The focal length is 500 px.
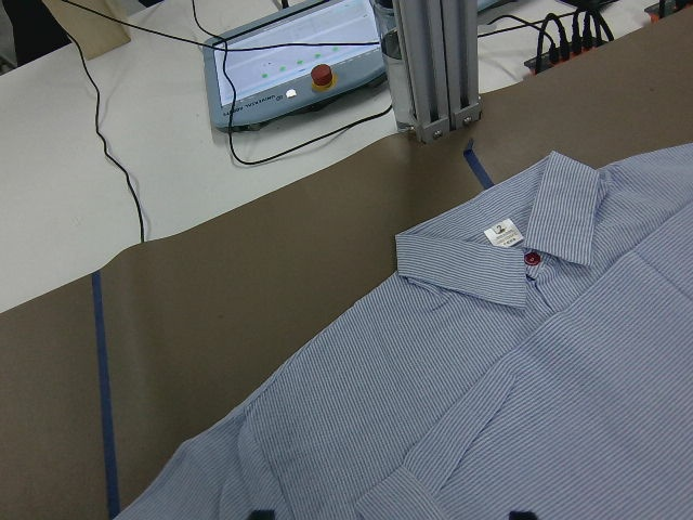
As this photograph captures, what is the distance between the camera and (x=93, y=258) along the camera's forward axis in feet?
2.222

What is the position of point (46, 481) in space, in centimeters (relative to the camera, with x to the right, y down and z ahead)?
(-25.4, 18.8, 42.0)

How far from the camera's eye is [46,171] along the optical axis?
79.8 centimetres

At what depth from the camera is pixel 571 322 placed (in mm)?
382

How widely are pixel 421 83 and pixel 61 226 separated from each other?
1.861ft

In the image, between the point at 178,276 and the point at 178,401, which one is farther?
the point at 178,276

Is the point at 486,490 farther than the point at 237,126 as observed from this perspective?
No

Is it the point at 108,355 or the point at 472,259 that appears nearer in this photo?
the point at 472,259

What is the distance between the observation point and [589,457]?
0.334 m

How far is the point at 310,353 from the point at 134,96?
2.105ft

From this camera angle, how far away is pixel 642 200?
1.378ft

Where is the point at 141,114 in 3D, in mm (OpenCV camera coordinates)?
(-336, -234, 814)

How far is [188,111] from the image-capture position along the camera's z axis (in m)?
0.789

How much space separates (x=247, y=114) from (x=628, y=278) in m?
0.532

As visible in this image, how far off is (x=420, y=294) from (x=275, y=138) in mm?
388

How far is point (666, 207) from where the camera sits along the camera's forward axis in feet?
1.352

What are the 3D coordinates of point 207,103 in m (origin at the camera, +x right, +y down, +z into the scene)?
(-0.221, -0.244, 0.787)

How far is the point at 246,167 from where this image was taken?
0.696 meters

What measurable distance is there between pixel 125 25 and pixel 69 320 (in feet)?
2.199

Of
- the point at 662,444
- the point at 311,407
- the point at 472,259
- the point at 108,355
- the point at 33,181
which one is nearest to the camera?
the point at 662,444

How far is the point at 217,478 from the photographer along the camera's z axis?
15.20 inches

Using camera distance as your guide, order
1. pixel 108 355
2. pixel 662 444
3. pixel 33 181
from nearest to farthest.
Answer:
pixel 662 444, pixel 108 355, pixel 33 181

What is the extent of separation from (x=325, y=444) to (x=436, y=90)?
1.044ft
